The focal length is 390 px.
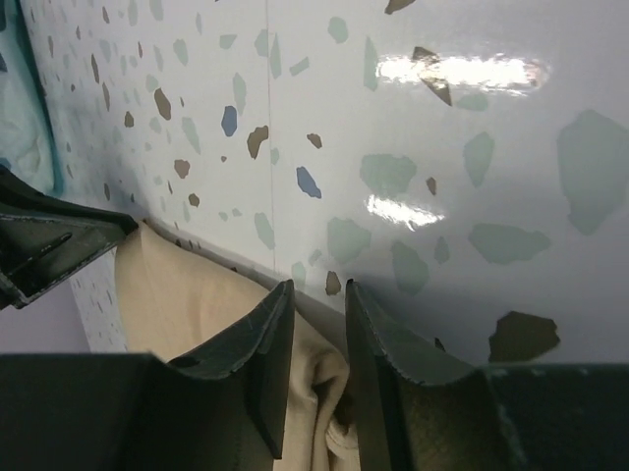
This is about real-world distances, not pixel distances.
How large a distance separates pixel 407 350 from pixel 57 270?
286 millimetres

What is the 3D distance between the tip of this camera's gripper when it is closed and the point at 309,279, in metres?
0.023

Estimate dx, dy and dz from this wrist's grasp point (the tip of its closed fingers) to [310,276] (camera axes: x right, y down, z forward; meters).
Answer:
(-0.004, -0.003, 0.021)

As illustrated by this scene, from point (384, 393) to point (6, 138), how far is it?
25.10 inches

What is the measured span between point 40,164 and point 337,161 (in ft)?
1.666

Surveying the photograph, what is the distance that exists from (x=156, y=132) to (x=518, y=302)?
22.6cm

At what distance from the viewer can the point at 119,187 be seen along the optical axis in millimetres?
328

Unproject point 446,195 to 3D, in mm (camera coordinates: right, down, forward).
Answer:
(36, -13, 113)

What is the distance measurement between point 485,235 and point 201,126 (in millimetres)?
153

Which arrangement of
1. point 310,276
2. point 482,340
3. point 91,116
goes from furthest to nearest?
point 91,116 → point 310,276 → point 482,340

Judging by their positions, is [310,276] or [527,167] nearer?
[527,167]

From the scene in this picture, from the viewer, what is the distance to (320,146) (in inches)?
5.63

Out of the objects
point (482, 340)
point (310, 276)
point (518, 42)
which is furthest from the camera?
point (310, 276)

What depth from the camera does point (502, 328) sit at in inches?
4.40

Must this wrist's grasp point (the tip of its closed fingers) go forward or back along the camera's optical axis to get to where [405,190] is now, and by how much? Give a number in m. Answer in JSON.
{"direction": "back", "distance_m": 0.027}

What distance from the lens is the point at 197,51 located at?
0.183m

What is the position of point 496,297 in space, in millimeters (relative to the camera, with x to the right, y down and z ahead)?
(50, 16, 110)

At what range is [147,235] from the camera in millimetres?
268

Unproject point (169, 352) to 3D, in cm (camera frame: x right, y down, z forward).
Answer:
(-10.3, 7.5, 25.8)

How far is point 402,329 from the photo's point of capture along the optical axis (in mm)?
94

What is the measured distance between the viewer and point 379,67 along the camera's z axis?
0.380 ft

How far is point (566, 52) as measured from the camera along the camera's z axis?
8.2 centimetres

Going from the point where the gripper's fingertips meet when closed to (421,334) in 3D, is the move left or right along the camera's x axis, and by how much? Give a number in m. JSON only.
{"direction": "right", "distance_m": 0.036}

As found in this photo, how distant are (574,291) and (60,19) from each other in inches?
15.82

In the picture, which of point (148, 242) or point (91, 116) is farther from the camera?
point (91, 116)

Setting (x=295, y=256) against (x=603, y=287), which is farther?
(x=295, y=256)

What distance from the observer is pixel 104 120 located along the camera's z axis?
0.305m
